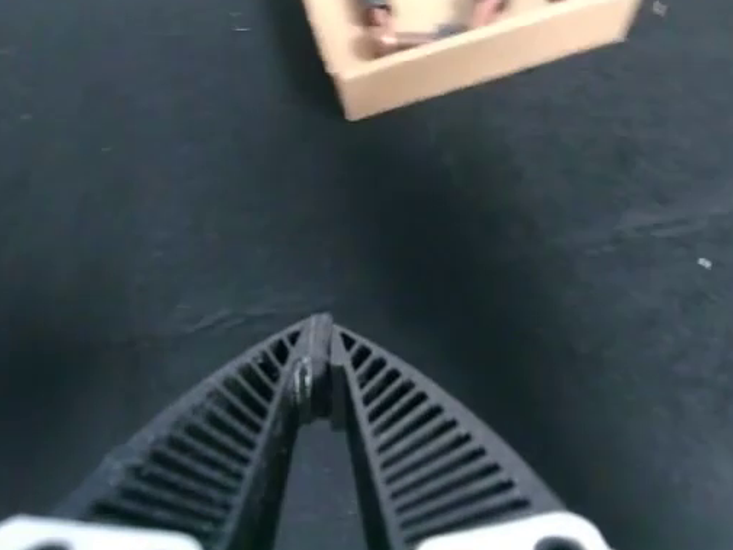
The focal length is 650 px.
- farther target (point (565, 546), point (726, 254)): point (726, 254)
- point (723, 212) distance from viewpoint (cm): 30.1
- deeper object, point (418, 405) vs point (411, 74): point (411, 74)
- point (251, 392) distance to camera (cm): 10.6
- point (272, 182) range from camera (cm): 33.2
